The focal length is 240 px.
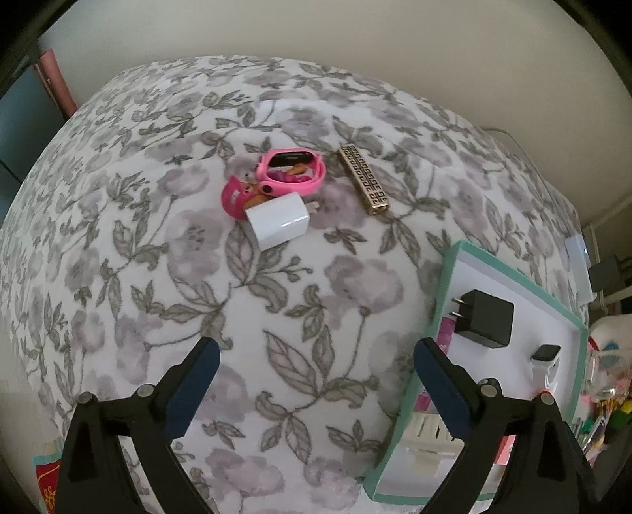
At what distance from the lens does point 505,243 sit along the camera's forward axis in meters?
0.226

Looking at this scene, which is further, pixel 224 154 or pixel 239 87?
pixel 239 87

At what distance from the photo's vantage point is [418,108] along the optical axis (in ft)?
0.944

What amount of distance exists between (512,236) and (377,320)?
219 millimetres

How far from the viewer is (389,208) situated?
0.224 m

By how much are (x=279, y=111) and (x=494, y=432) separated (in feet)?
1.140

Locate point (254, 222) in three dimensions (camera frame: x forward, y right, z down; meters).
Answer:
(0.167, -0.043, -0.035)

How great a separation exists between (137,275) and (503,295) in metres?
0.373

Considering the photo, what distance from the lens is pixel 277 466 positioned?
0.488 feet

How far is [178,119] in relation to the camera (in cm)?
25.8

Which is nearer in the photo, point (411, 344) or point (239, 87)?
point (411, 344)

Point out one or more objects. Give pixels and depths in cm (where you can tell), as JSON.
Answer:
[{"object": "floral cloth", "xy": [277, 316], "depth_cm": 18.8}, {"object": "plain cream wall", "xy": [356, 48]}]

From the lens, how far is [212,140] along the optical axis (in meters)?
0.234

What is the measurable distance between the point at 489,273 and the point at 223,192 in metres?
0.263

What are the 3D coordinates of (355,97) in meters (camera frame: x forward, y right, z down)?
(0.282, 0.059, -0.250)

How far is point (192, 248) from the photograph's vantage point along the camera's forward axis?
0.201 metres

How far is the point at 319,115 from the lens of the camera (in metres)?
0.258

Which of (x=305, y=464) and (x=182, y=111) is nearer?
(x=305, y=464)
